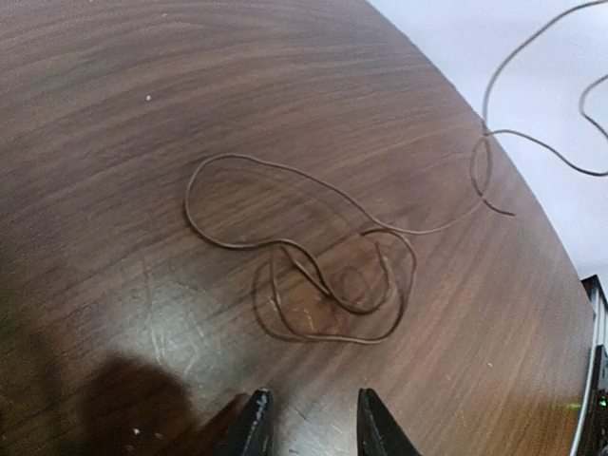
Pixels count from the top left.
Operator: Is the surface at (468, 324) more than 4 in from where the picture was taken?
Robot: Yes
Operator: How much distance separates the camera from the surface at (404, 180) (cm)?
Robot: Approximately 20.3 cm
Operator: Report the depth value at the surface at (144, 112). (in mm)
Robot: Approximately 134 mm
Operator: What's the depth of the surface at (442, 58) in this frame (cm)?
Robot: Approximately 38.3 cm
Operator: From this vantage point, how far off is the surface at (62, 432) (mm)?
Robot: Approximately 70 mm
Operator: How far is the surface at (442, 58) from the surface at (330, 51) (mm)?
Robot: Approximately 246 mm
